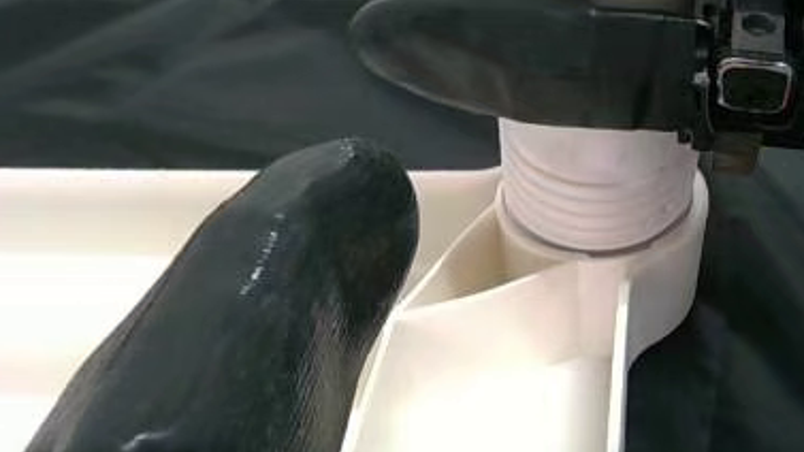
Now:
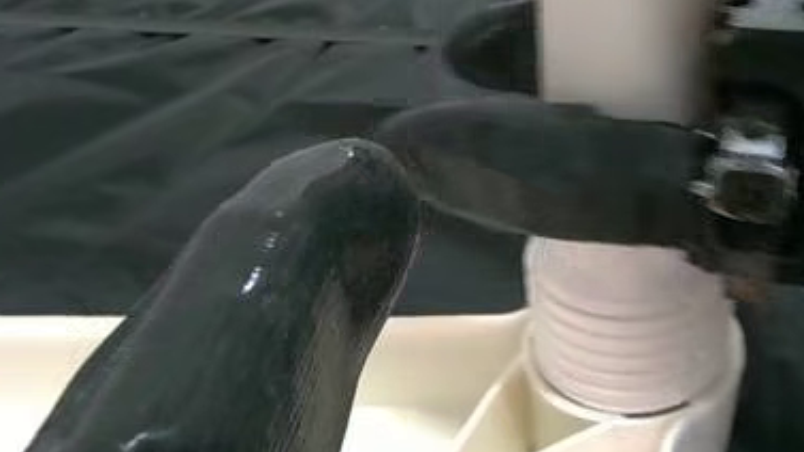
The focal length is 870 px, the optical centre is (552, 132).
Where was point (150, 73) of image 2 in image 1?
out of view
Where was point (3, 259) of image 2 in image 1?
[4, 136]
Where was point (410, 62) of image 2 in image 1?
out of view
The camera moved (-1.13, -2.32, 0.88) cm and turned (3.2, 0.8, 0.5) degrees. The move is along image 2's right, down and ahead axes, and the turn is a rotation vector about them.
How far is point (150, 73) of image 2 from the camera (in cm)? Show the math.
Match in image 1: out of view, so can't triangulate
Depth ≈ 38.9 cm
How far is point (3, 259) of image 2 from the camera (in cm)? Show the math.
Match in image 1: (4, 136)
Lens distortion: small
With the camera's turn undone = (4, 136) rotated by (-3.2, -0.8, -0.5) degrees = (-14, 190)
Shift in y = 190 − 259 = -69 px
Pixels from centre = 190 − 132 = 58 px
Depth = (focal length × move down − pixels from centre × move ahead) / shift = (870 × (-2.32) − 58 × 0.88) / (-69) = (-2018.4 − 51.04) / (-69) = -2069.44 / (-69) = 30.0 cm
